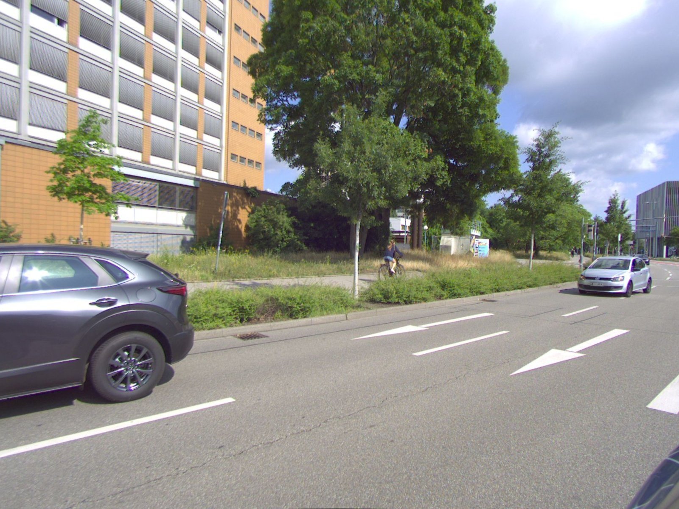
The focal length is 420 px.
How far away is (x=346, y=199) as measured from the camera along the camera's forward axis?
35.2ft

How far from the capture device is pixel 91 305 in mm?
4029

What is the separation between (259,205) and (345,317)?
23566 mm

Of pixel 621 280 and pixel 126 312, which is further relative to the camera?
pixel 621 280

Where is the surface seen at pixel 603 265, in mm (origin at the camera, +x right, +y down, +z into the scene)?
(10696, 438, 17046)

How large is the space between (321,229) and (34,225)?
64.3 ft

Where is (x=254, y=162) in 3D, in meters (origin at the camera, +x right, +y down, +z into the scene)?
(-10.61, -11.17, 52.80)

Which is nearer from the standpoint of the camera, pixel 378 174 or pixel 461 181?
pixel 378 174

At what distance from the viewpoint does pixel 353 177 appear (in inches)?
379

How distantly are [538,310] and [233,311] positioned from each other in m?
7.81

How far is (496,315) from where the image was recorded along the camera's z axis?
32.9 feet

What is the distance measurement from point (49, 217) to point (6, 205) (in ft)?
5.52

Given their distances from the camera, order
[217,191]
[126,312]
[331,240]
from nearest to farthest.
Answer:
1. [126,312]
2. [217,191]
3. [331,240]

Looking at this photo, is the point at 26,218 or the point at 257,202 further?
the point at 257,202

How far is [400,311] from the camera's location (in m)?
10.5

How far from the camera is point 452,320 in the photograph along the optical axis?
9293mm

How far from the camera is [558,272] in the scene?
19297 mm

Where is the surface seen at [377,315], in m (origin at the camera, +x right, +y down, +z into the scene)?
(0.91, 1.38, 9.96)

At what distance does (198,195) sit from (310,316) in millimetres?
19697

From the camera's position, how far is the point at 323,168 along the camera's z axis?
10.5 m

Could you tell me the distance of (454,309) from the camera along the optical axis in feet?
36.4

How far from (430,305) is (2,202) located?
56.3ft

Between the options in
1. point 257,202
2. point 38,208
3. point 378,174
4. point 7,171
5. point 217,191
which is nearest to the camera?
point 378,174
